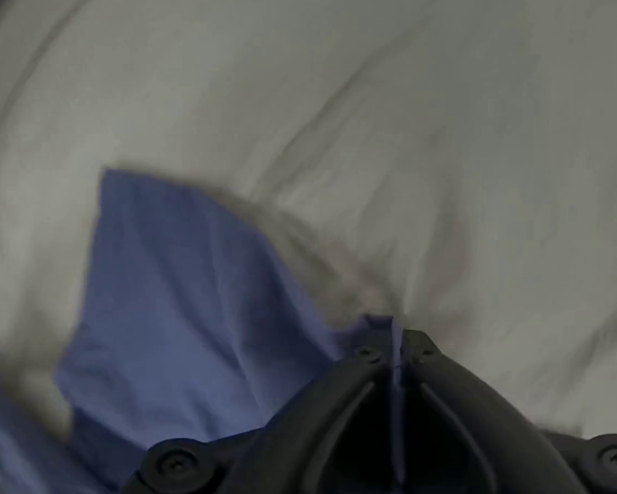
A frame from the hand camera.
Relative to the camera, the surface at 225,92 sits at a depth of 0.133 meters.
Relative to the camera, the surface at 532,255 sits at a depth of 0.103 meters.
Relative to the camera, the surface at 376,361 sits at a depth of 0.088 meters.
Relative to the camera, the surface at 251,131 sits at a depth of 0.128 meters.
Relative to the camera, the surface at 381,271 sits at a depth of 0.117 meters.
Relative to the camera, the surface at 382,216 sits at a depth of 0.118 meters.
